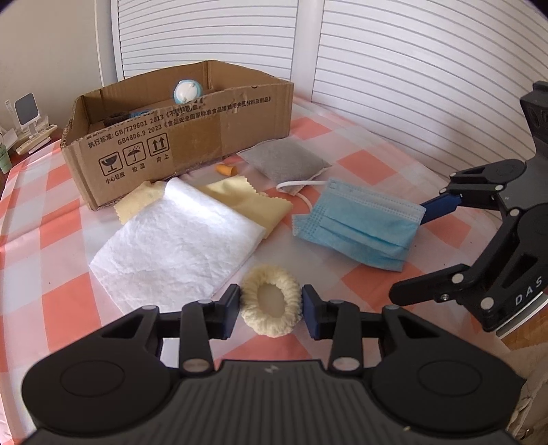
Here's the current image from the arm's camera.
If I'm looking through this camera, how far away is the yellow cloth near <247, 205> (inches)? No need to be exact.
8in

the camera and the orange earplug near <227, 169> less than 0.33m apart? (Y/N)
Y

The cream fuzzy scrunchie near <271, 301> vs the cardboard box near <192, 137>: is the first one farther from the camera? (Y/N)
N

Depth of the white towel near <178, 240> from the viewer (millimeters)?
187mm

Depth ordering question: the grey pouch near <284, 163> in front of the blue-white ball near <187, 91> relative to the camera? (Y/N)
Y

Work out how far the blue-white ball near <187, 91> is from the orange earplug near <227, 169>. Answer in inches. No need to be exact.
7in

